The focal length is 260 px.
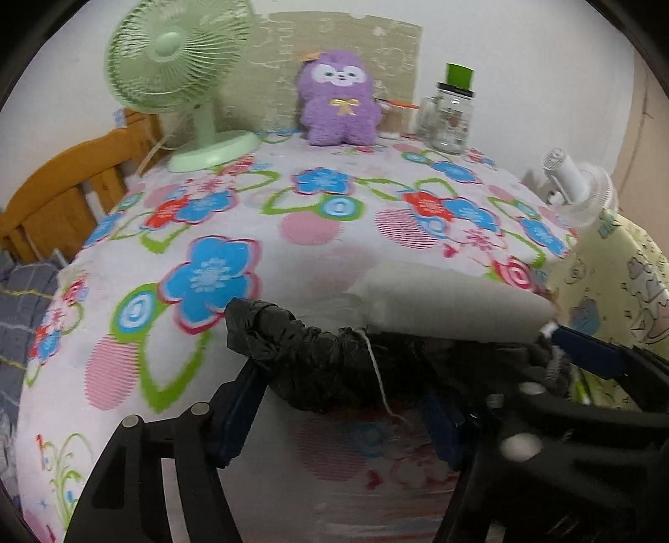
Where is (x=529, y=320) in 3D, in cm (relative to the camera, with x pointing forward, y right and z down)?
(7.0, 6.6, 1.0)

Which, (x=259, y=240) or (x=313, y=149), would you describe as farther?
(x=313, y=149)

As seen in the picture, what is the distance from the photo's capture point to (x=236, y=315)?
0.106 meters

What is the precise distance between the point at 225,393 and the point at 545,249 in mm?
328

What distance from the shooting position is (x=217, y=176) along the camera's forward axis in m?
0.298

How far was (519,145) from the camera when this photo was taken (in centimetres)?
52.3

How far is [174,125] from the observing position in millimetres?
385

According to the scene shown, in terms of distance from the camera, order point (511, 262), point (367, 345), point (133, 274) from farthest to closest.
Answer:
point (511, 262) → point (133, 274) → point (367, 345)

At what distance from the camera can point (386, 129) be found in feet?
1.397

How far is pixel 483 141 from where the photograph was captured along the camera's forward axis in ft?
1.711

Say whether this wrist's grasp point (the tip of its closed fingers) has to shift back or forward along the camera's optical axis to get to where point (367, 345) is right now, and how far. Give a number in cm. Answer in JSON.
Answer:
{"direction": "back", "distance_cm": 4.3}

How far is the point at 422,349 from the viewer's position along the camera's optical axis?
0.085 meters

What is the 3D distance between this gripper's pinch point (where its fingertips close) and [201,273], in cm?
12.3

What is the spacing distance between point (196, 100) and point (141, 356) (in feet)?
1.077

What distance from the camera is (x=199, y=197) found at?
259 mm

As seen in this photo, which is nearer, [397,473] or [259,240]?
[397,473]

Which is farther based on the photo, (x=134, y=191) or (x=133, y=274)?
(x=134, y=191)

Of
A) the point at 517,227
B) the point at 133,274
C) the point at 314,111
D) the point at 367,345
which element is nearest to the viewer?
the point at 367,345

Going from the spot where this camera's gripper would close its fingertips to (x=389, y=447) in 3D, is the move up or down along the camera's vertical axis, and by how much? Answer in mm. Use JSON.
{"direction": "down", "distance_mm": 40}

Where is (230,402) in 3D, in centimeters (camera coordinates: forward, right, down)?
(7.6, -3.6, 3.8)

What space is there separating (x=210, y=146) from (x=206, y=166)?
0.050 metres

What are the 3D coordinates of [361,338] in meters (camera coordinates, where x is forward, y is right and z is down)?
(0.090, 0.008, 0.016)

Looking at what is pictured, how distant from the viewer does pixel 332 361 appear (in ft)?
0.286

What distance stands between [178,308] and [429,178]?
0.326 metres

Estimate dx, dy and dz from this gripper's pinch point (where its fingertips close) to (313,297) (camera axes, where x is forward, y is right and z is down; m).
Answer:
(0.036, -0.015, -0.031)

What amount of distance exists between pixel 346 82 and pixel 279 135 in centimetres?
17.1

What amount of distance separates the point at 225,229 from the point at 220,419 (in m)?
0.188
